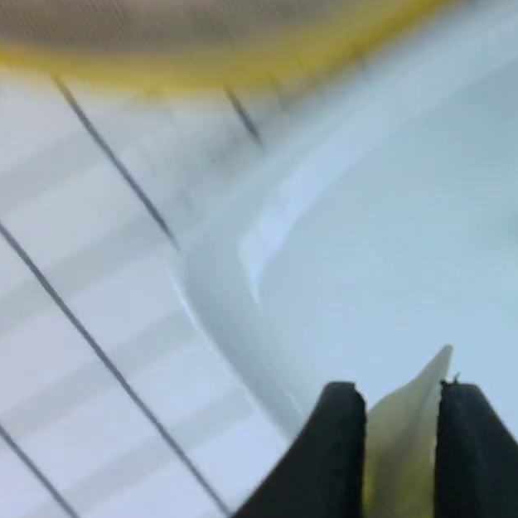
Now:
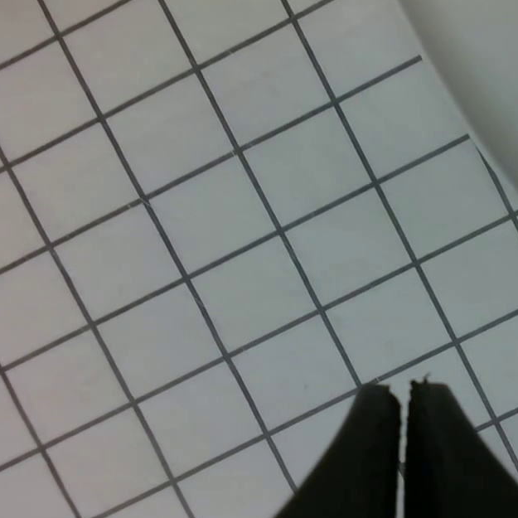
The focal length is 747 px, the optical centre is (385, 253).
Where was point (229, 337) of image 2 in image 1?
out of view
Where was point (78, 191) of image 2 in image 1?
out of view
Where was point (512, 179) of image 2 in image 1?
out of view
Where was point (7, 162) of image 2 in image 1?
out of view
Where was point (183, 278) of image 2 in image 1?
out of view
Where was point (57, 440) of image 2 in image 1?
out of view
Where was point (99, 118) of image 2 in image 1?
out of view
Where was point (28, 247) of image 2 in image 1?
out of view
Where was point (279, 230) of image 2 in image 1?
out of view
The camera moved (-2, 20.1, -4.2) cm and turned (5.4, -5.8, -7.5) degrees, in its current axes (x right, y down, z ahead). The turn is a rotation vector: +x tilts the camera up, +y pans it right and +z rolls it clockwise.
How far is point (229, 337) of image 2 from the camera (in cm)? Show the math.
Same point in image 1: out of view, so can't triangulate
Estimated depth ≈ 33.3 cm
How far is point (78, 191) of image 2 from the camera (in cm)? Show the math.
Same point in image 1: out of view, so can't triangulate
Estimated depth ≈ 33.1 cm
